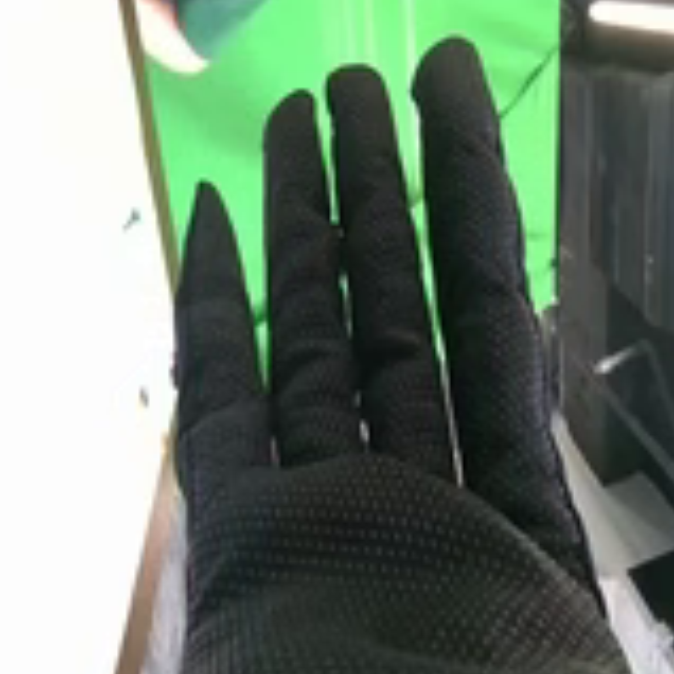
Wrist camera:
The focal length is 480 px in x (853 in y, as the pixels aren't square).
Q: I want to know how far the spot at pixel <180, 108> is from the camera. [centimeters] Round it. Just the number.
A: 129
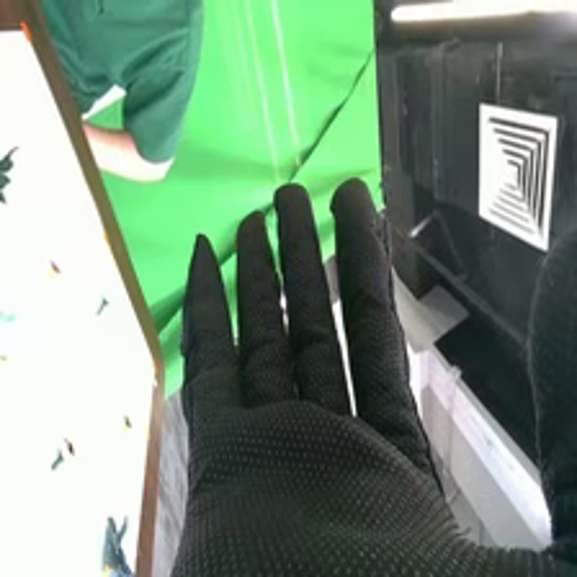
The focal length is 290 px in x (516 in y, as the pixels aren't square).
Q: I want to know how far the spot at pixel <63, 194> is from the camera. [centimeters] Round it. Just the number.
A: 32
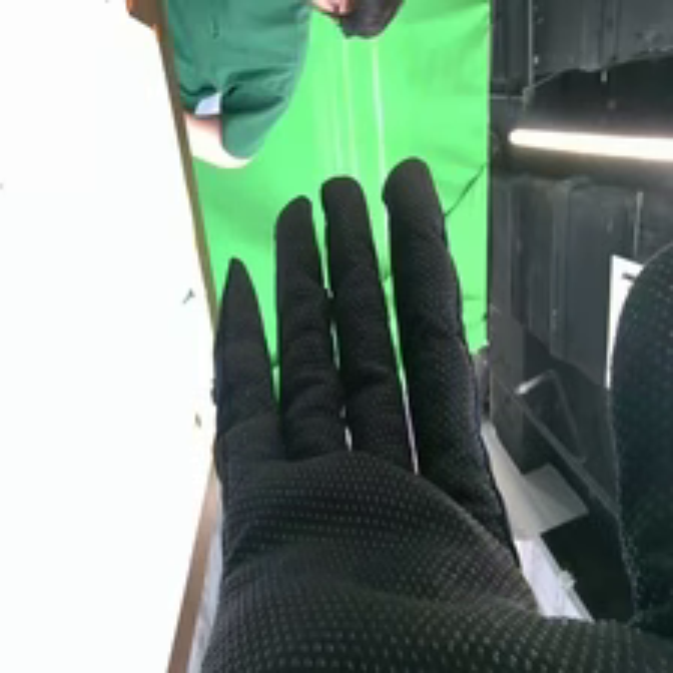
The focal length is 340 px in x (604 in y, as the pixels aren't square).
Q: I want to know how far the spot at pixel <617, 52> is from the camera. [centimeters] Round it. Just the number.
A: 174
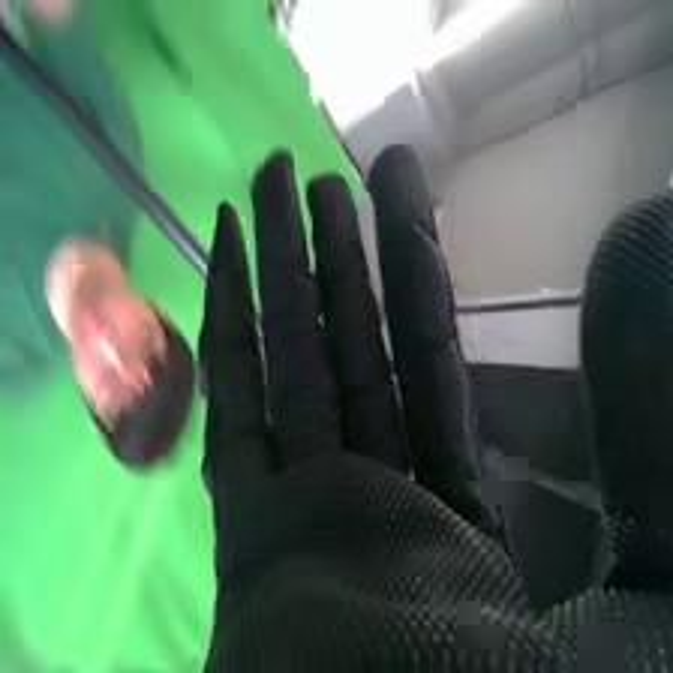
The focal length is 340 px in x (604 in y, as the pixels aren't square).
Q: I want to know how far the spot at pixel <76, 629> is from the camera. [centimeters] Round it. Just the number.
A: 95
